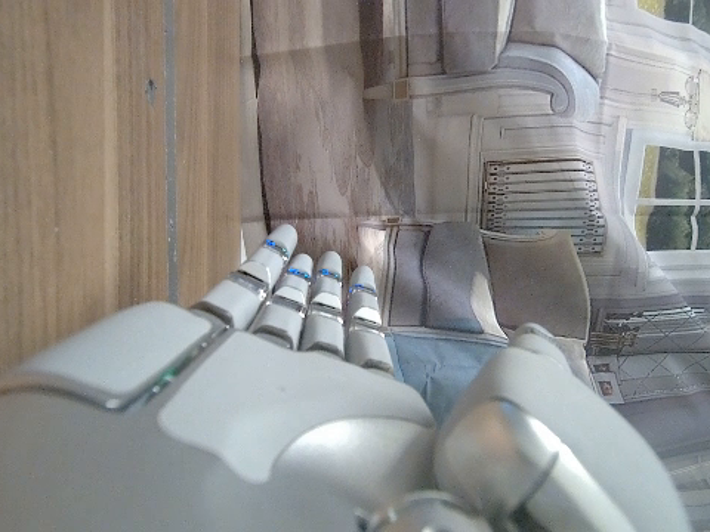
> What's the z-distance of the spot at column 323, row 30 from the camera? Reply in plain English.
The spot at column 323, row 30 has a depth from the camera of 49.9 centimeters.
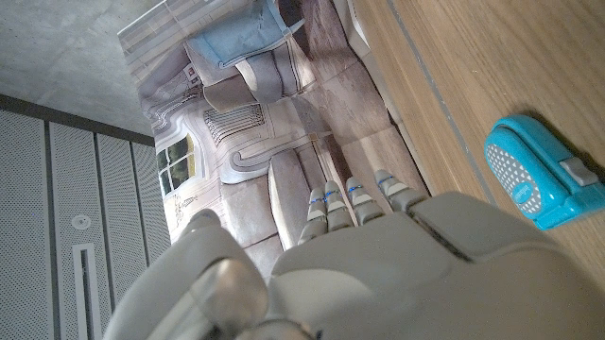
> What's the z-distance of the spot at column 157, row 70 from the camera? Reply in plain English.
The spot at column 157, row 70 has a depth from the camera of 86.7 centimeters.
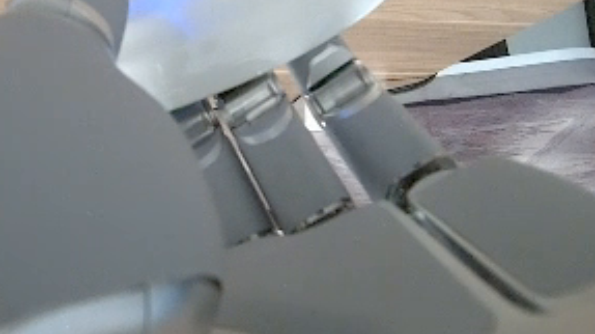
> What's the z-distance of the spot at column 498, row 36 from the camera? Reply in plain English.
The spot at column 498, row 36 has a depth from the camera of 58.8 centimeters.
